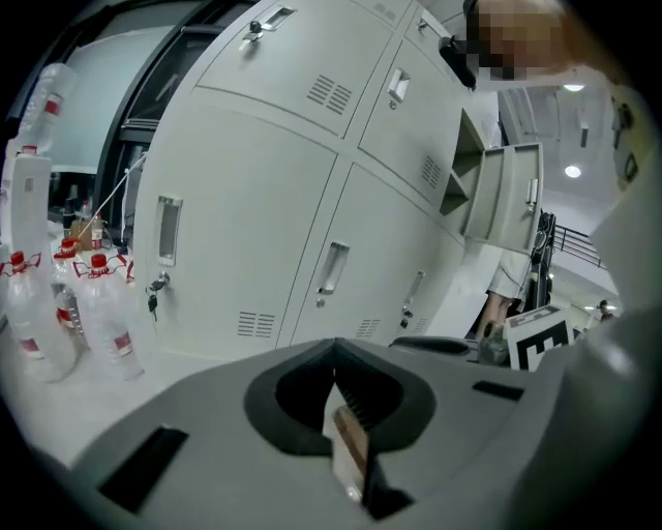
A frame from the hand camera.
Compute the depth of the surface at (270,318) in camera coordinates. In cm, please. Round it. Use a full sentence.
In camera coordinates, the surface at (270,318) has a depth of 28 centimetres.
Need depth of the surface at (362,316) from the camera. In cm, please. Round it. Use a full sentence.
In this image, the depth of the surface at (362,316) is roughly 38 centimetres.
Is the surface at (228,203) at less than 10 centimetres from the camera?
No.
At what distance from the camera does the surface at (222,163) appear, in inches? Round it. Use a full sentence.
The estimated depth of the surface at (222,163) from the camera is 7 inches.
